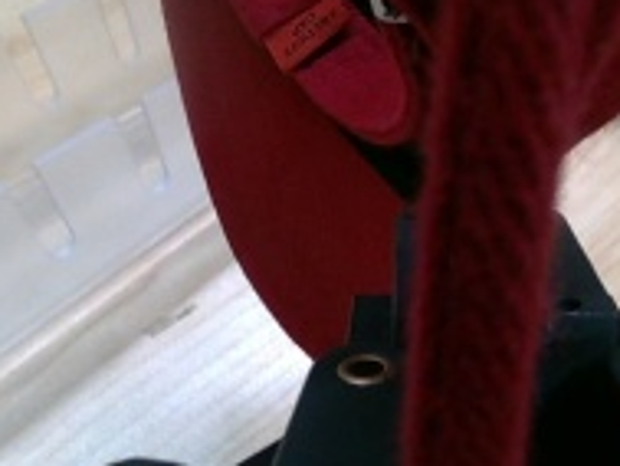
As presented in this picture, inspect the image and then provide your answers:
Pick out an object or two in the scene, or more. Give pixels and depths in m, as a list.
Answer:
- red knitted hat (496, 152): 0.052 m

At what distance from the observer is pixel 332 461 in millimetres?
65

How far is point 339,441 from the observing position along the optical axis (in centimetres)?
6.8

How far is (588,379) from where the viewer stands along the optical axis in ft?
0.259

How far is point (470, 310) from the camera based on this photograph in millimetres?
56

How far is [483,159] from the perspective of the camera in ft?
0.173

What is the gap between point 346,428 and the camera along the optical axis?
0.228ft
